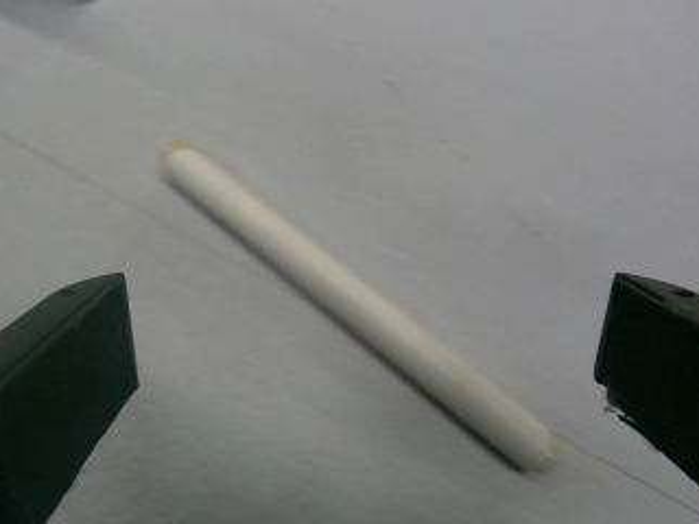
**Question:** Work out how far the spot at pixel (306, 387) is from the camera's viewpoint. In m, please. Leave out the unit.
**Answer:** 0.139

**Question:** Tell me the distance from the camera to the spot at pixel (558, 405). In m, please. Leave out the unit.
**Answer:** 0.140

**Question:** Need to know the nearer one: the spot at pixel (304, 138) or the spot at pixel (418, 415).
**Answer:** spot at pixel (418, 415)

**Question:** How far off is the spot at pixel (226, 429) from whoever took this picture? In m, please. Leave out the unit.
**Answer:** 0.134

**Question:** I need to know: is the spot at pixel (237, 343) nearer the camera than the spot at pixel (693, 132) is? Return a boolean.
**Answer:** true

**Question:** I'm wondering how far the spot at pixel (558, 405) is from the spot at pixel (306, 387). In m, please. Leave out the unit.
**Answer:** 0.072

